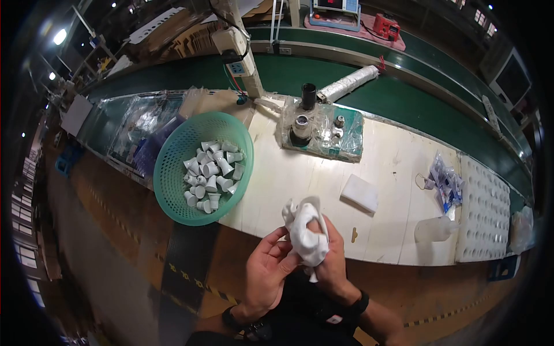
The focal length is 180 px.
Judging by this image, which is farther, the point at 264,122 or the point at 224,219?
the point at 264,122

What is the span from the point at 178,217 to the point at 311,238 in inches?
11.63

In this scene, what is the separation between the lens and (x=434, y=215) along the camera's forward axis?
35.7cm

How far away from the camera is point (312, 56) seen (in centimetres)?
57.8

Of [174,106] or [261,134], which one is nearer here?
[261,134]

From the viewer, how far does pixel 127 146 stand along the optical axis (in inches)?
23.55

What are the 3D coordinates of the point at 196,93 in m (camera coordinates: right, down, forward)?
(-0.311, -0.302, 0.598)

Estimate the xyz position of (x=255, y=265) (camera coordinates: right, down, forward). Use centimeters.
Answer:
(-3.2, 15.1, 25.2)

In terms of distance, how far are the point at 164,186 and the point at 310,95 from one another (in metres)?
0.445

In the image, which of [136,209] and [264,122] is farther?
[136,209]

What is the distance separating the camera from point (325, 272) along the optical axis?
22.5 centimetres

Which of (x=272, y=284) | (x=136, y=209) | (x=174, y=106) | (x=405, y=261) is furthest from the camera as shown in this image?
(x=136, y=209)

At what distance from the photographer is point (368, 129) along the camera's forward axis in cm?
46.1

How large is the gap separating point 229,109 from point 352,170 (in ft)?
1.368

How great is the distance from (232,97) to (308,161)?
34.4 centimetres

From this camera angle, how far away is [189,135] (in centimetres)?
46.2

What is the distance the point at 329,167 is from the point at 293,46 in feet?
1.580

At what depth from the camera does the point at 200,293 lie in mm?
1007

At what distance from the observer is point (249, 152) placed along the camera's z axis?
0.367 metres

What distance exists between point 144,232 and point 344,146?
5.619 feet

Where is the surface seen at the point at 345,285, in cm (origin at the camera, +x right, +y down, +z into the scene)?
(11.2, 18.5, 22.6)

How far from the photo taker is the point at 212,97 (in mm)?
578

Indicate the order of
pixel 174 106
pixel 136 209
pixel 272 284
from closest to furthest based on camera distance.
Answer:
pixel 272 284
pixel 174 106
pixel 136 209
